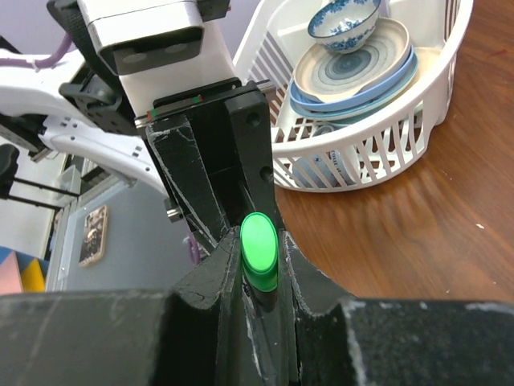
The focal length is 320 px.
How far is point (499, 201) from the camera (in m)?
0.37
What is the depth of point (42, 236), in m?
2.54
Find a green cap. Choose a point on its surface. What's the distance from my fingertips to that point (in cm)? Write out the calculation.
Where the fingertips would meet: at (260, 236), depth ≈ 14.9 cm
Green cap: at (259, 240), depth ≈ 12.8 cm
Ahead = object depth − fingertip depth = 12.8 − 14.9 = -2.1 cm
Right of the fingertips ≈ 0.0 cm
Down from the fingertips ≈ -0.1 cm
Straight-line distance = √(ahead² + right² + down²) = √((-2.1)² + 0.0² + (-0.1)²) = 2.1 cm
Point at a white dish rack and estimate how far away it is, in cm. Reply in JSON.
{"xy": [267, 47], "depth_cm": 58.3}
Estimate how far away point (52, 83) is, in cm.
29.8
